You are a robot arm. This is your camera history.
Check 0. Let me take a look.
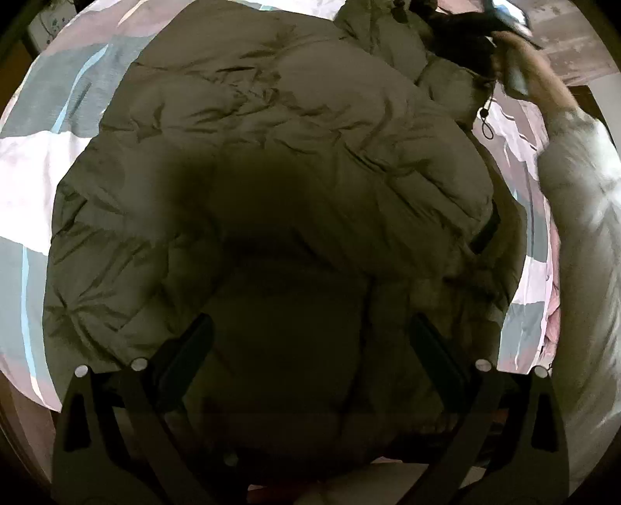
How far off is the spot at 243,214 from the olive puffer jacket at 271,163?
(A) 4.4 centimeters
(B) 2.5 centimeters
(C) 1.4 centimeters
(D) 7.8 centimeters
(A) 4.4 centimeters
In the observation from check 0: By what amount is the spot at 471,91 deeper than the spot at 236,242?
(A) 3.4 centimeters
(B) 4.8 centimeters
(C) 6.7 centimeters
(B) 4.8 centimeters
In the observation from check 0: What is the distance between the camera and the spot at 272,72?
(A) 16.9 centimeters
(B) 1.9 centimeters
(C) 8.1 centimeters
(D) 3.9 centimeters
(A) 16.9 centimeters
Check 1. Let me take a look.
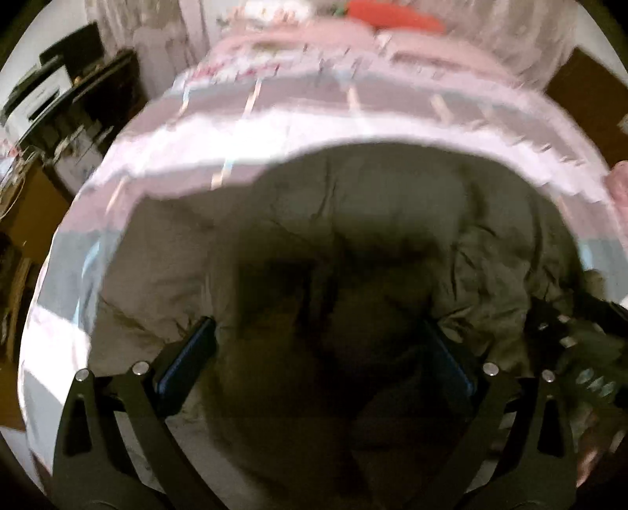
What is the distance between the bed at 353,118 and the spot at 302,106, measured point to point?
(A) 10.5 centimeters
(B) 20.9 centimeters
(A) 10.5 centimeters
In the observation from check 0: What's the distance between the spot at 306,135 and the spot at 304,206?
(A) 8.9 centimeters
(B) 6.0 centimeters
(B) 6.0 centimeters
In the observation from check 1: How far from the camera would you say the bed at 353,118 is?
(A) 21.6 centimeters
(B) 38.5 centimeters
(B) 38.5 centimeters
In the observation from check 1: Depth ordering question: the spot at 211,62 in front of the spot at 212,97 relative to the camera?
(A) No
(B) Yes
(A) No
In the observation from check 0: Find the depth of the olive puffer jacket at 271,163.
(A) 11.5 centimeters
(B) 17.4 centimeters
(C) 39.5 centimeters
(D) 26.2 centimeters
(B) 17.4 centimeters
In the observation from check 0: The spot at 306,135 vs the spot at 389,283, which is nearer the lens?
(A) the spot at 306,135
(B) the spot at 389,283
(A) the spot at 306,135
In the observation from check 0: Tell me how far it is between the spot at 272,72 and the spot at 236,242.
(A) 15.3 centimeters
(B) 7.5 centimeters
(A) 15.3 centimeters
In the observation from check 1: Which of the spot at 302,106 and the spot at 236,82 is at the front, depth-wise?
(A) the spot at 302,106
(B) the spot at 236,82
(A) the spot at 302,106
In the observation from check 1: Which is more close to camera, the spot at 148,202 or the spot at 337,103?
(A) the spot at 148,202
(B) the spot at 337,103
(A) the spot at 148,202
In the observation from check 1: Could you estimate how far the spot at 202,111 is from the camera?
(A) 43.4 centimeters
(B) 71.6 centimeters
(A) 43.4 centimeters
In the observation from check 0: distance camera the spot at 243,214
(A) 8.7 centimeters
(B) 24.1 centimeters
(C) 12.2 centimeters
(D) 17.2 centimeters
(D) 17.2 centimeters
